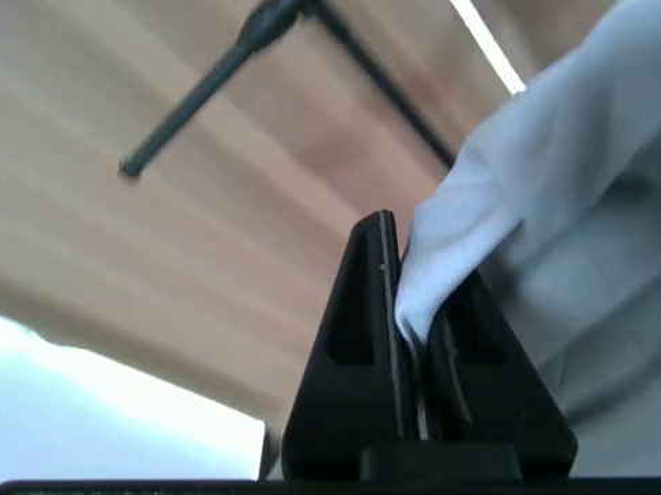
* **more remote of pixel 282,356 and pixel 298,37:** pixel 282,356
* **pixel 150,399 to pixel 306,248 straight line:** 0.87 m
* **extra camera distance pixel 255,299 compared to pixel 501,87:** 0.48 m
* **deeper of pixel 150,399 and pixel 306,248:** pixel 150,399
* **camera-to-pixel 152,290 distance:** 1.23 m
